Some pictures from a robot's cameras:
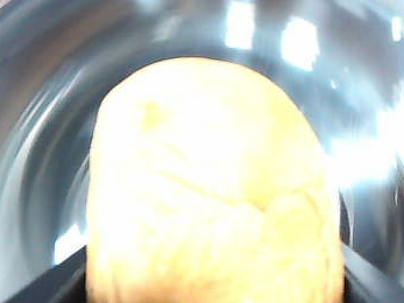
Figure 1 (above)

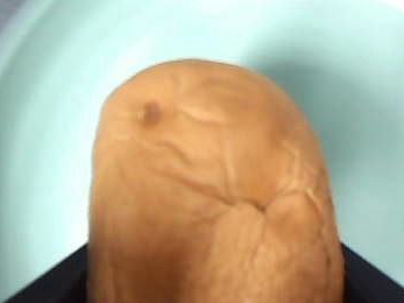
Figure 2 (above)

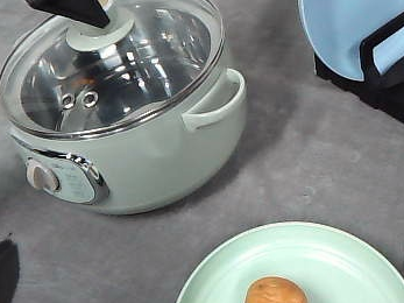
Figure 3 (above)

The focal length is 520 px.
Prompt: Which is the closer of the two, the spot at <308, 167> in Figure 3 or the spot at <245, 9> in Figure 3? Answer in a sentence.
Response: The spot at <308, 167> in Figure 3 is in front.

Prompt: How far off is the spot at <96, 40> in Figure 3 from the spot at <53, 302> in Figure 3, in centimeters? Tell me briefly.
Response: Approximately 25.7 cm.

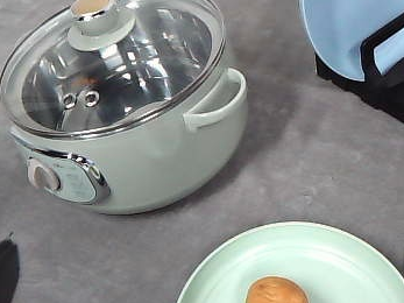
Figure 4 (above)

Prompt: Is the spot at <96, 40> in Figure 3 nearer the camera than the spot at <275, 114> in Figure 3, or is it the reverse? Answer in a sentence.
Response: It looks like the spot at <96, 40> in Figure 3 is nearer.

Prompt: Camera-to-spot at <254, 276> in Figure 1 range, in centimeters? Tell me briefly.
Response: Somewhere near 9.3 cm.

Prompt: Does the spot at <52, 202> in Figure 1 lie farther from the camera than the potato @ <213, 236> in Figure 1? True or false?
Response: True.

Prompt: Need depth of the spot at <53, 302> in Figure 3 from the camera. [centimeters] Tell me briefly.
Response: Maybe 52.2 cm.

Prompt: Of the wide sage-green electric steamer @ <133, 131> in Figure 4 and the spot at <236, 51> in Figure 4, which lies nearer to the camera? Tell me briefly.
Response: Going with the wide sage-green electric steamer @ <133, 131> in Figure 4.

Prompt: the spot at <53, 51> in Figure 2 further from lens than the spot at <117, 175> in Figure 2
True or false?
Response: True.

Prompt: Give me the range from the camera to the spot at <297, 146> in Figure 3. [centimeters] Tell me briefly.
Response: 57.9 cm or so.

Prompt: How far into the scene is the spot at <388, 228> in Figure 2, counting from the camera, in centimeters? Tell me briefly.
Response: Somewhere near 15.9 cm.

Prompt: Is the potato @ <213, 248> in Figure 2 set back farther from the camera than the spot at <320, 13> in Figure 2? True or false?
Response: False.

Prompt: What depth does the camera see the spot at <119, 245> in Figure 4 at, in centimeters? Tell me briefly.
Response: About 54.7 cm.

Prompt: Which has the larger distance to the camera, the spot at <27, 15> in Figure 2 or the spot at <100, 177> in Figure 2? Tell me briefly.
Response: The spot at <27, 15> in Figure 2, by depth.

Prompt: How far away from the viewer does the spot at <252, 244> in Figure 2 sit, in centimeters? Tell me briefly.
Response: 9.3 cm.

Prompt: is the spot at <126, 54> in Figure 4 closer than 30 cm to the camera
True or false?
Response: False.

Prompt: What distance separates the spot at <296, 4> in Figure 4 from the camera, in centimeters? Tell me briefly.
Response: 75.8 cm or so.

